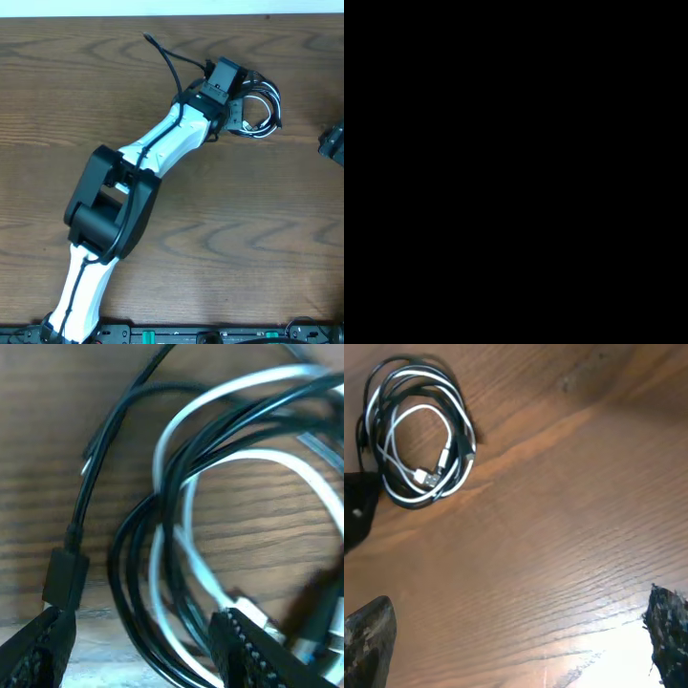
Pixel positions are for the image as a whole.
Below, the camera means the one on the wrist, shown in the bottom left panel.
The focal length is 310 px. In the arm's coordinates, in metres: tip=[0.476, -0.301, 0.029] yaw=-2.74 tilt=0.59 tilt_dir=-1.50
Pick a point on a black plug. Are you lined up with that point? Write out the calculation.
Black plug: at (65, 578)
Going straight down, the gripper lands at: (124, 606)
Error right in the picture ≈ -0.023 m
Error up in the picture ≈ 0.012 m
Picture right, in the arm's axes = (cos(yaw), sin(yaw)) = (cos(-2.74), sin(-2.74)) = (-0.920, -0.391)
Picture up, in the arm's axes = (-sin(yaw), cos(yaw)) = (0.391, -0.920)
Move = error right × picture right + error up × picture up = -0.023 × (-0.920, -0.391) + 0.012 × (0.391, -0.920) = (0.026, -0.002) m
Target = tip + move = (0.476, -0.301) + (0.026, -0.002) = (0.502, -0.303) m
Length of the move = √(0.026² + (-0.002)²) = 0.026 m
Lined up (within 0.02 m)? 0.026 ≥ 0.02, so no
